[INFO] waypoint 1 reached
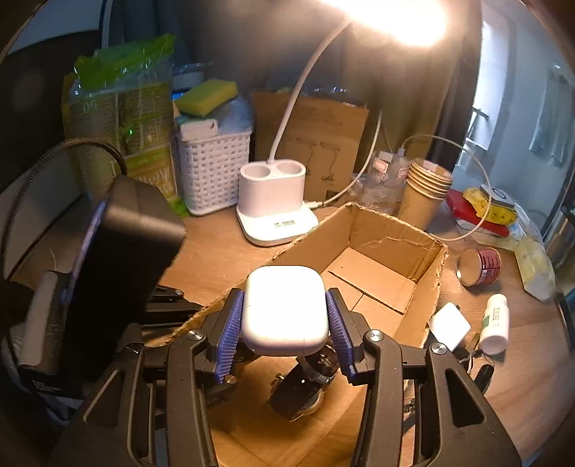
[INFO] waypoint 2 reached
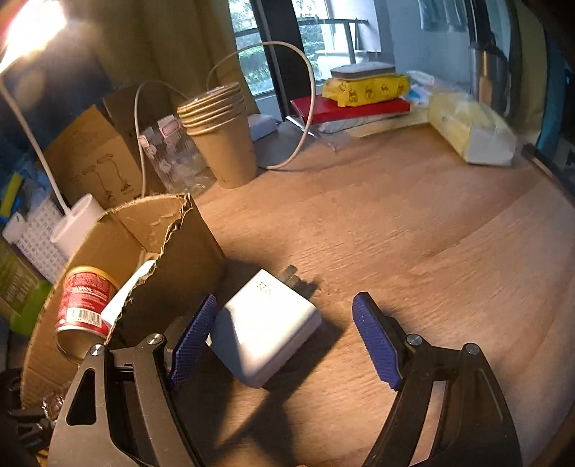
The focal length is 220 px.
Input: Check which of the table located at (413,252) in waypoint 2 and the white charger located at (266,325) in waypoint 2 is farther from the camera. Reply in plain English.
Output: Comparing how far the table located at (413,252) in waypoint 2 and the white charger located at (266,325) in waypoint 2 are from the camera, the farther is the table.
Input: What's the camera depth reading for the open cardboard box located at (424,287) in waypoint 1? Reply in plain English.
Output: In camera coordinates, the open cardboard box located at (424,287) in waypoint 1 has a depth of 0.192 m.
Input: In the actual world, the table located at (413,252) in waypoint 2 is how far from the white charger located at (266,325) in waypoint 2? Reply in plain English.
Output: The distance separating the table located at (413,252) in waypoint 2 and the white charger located at (266,325) in waypoint 2 is roughly 0.117 m.
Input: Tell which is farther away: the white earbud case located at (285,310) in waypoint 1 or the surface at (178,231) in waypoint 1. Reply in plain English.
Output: Of the white earbud case located at (285,310) in waypoint 1 and the surface at (178,231) in waypoint 1, the more distant from the viewpoint is the white earbud case located at (285,310) in waypoint 1.
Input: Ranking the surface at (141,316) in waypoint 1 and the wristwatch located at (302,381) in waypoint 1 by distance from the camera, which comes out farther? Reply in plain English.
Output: Between the surface at (141,316) in waypoint 1 and the wristwatch located at (302,381) in waypoint 1, the object deeper in the scene is the wristwatch located at (302,381) in waypoint 1.
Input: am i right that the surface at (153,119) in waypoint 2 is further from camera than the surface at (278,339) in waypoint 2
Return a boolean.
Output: true
